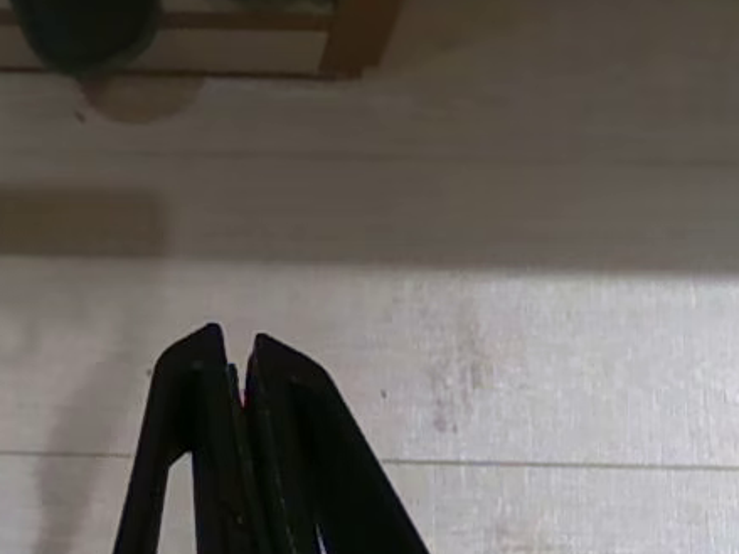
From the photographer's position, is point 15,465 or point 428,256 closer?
point 15,465

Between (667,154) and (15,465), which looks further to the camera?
(667,154)

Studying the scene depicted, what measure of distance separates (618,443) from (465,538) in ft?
0.372

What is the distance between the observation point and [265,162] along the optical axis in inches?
28.06

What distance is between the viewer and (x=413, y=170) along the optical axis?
0.729m

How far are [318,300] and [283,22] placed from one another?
16.9 centimetres

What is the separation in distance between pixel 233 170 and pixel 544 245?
20.4 centimetres

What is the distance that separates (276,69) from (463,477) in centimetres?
28.5

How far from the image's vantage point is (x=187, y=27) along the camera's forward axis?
66.2 cm

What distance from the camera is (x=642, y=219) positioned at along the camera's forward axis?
0.749 m

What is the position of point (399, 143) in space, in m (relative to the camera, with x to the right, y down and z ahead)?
(0.015, -0.085, 0.733)

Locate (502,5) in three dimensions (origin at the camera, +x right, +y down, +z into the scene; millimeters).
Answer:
(82, -178, 775)

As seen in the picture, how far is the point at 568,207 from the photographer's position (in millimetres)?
742

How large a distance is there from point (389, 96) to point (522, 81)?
8.9cm

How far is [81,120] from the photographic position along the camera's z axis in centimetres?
69.7

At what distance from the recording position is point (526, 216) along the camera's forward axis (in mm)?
735

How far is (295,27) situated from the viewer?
2.213 feet

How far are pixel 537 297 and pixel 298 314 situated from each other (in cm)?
15.2

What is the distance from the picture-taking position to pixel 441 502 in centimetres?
66.7

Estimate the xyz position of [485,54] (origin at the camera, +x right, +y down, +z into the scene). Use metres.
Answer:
(0.071, -0.145, 0.762)
